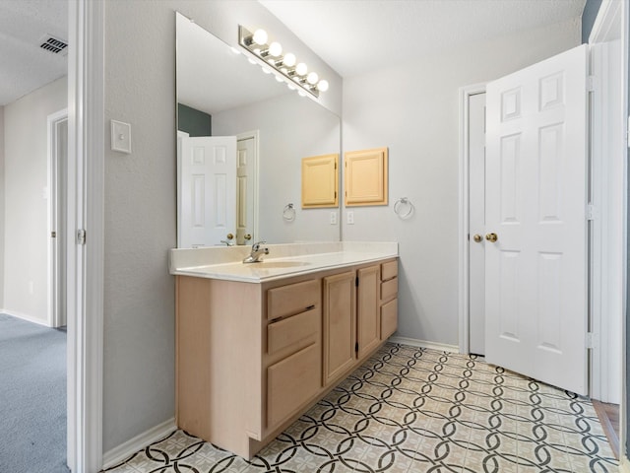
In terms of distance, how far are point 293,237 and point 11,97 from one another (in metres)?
3.50

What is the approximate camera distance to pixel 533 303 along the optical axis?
2174 mm

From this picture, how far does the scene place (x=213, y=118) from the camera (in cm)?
183

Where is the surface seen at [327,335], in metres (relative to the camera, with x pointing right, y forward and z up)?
(0.06, 1.74, -0.49)

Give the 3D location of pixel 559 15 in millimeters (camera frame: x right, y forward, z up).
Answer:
(1540, 2203, 1392)

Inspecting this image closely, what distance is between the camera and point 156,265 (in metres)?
1.53

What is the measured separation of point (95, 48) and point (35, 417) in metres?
1.67

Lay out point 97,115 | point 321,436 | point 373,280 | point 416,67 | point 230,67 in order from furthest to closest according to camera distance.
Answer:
point 416,67 > point 373,280 > point 230,67 > point 321,436 > point 97,115

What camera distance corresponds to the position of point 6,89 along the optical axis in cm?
341

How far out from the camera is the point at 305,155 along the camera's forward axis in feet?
8.66

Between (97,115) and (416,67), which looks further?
(416,67)

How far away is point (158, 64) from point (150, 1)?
250 millimetres

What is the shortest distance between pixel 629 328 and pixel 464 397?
88 cm

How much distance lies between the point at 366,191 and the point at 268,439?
201 centimetres

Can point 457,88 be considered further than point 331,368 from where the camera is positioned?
Yes

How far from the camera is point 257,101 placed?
2.14 meters

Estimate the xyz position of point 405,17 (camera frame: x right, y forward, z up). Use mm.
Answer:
(573, 2227, 1394)

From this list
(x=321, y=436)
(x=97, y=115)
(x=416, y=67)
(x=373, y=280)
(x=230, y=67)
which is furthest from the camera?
(x=416, y=67)

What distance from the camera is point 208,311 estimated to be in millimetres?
1492

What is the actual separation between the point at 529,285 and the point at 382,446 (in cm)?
141

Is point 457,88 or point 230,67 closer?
point 230,67

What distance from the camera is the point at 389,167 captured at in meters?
2.86

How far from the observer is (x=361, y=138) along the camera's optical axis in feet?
9.78
